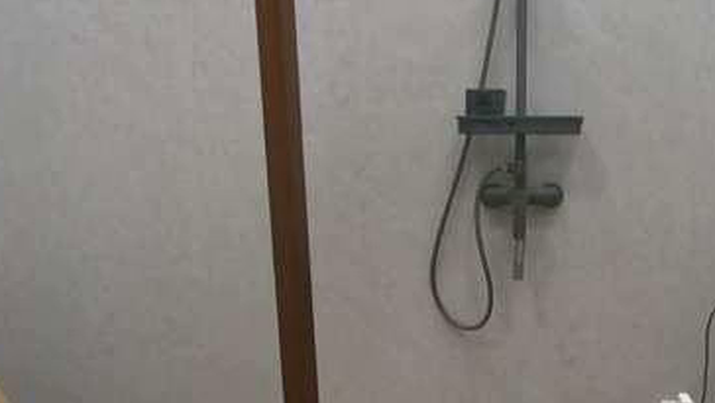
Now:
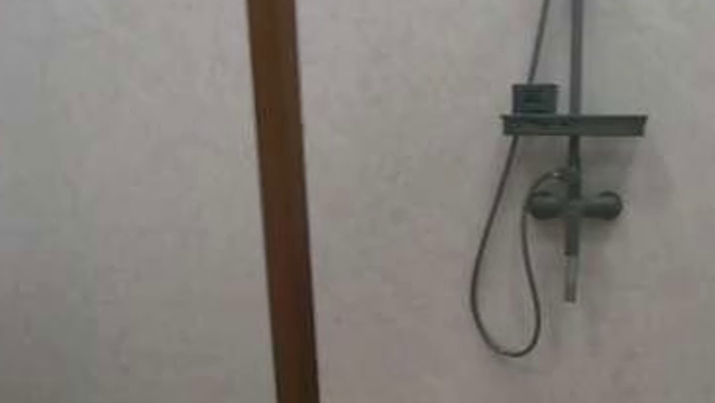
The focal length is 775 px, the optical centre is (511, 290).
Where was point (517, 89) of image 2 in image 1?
[470, 93]
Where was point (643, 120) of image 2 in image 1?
[580, 120]
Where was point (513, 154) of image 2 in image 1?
[467, 150]
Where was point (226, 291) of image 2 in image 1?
[207, 276]
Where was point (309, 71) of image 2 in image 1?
hidden
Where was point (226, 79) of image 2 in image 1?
[206, 83]
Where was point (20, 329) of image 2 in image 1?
[9, 314]
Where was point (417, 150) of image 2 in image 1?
[381, 147]
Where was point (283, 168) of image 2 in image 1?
[287, 160]
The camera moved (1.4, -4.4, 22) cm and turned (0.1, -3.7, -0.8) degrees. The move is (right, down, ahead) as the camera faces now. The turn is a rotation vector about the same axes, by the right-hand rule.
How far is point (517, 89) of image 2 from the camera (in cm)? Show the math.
In image 1: (470, 93)
Lens distortion: small
Corrected for the turn = (470, 93) rotated by (-0.1, 3.7, 0.8) degrees = (523, 94)
Disparity in x = 523 - 517 = 6 px, too small to triangulate
Depth ≈ 148.7 cm
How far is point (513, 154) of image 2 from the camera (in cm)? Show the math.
In image 1: (467, 150)
Lens distortion: small
Corrected for the turn = (467, 150) rotated by (-0.1, 3.7, 0.8) degrees = (519, 151)
Disparity in x = 519 - 513 = 6 px, too small to triangulate
Depth ≈ 161.6 cm
